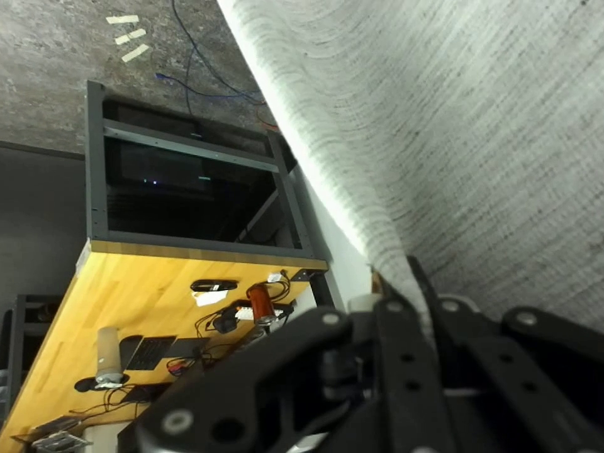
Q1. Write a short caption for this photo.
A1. Gripper beside cloth and a cluttered workbench

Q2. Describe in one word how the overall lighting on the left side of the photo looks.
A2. Dim

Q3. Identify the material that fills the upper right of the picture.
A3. It is a pale, woven-looking piece of fabric.

Q4. What is the distance between the camera and the spot at 35,78?
A4. 182 cm

Q5. Could you estimate how far the spot at 369,388 is from the camera?
A5. 12 cm

Q6. Checking: how far is the wooden-topped desk at 117,290 from my camera right now?
A6. 168 cm

